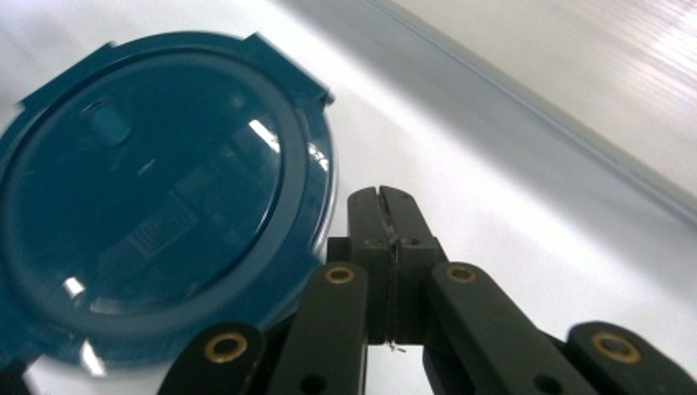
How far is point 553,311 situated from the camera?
180 mm

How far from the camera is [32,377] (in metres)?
0.178

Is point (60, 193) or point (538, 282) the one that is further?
point (538, 282)

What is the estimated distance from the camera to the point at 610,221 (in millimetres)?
193

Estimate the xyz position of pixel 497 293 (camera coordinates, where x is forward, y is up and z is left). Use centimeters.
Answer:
(6.5, -1.8, -2.7)

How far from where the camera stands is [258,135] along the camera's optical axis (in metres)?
0.129

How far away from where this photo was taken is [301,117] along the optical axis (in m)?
0.133

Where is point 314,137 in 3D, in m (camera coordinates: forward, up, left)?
(0.128, 0.021, 0.012)

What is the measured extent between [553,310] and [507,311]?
5.80 inches

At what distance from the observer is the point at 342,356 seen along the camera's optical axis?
0.169ft

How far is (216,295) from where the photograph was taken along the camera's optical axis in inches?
3.99

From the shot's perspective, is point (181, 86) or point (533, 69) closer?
point (181, 86)

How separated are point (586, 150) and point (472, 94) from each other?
0.240ft

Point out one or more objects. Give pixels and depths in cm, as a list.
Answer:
- lid [156, 214]: 11.7 cm

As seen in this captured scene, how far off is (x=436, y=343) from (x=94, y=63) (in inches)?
6.93

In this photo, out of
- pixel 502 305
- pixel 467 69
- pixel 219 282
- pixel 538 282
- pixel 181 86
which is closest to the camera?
pixel 502 305

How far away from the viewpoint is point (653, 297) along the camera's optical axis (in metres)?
0.179
